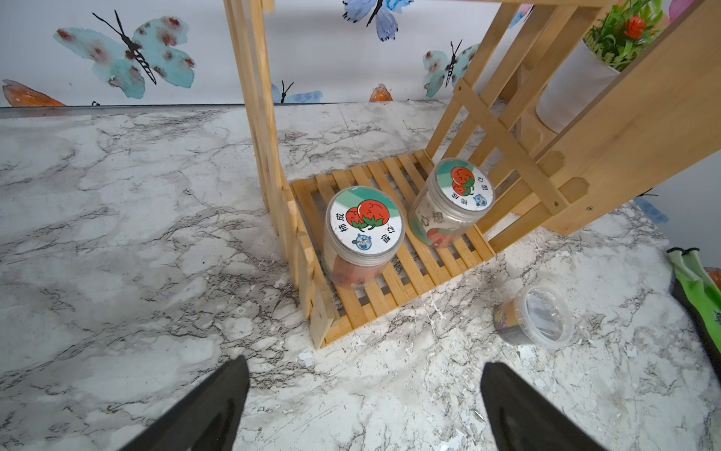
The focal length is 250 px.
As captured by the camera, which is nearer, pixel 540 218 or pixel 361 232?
pixel 361 232

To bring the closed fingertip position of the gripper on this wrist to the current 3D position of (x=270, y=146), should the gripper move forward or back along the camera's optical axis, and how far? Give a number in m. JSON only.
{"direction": "forward", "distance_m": 0.075}

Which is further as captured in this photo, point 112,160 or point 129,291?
point 112,160

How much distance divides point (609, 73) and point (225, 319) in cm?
61.5

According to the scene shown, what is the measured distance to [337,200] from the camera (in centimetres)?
25.9

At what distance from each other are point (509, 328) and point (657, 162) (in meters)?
0.275

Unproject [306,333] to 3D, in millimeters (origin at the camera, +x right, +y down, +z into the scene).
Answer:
(-67, 113, 294)

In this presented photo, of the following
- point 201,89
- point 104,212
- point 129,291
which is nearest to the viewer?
point 129,291

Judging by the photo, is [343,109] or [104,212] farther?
[343,109]

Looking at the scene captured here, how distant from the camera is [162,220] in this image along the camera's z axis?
12.50 inches

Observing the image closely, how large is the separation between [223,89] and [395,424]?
0.522 m

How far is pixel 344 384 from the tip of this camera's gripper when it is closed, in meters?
0.216

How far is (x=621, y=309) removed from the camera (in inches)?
16.37

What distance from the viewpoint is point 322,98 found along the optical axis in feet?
1.616

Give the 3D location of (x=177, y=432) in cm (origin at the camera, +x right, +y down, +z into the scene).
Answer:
(-4.8, 4.8, 6.4)

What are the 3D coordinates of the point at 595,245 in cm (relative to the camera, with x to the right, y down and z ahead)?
(43.3, 2.8, 47.1)

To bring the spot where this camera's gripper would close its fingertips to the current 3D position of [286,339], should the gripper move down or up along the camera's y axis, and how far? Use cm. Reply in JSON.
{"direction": "down", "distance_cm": 6.7}

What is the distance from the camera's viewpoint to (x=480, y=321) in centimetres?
35.1

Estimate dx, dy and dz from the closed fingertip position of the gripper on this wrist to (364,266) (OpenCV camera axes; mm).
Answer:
(0, -16, 152)

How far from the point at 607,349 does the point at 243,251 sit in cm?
53.7

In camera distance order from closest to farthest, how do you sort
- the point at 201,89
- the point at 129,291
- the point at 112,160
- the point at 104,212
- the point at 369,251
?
the point at 369,251, the point at 129,291, the point at 104,212, the point at 112,160, the point at 201,89

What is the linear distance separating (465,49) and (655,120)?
0.350 m

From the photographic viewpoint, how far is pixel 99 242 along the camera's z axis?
29.1cm

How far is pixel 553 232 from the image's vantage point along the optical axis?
464 mm

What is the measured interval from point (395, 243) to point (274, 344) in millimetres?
173

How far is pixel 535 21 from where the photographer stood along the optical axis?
256 millimetres

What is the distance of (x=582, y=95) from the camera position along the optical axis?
1.355 feet
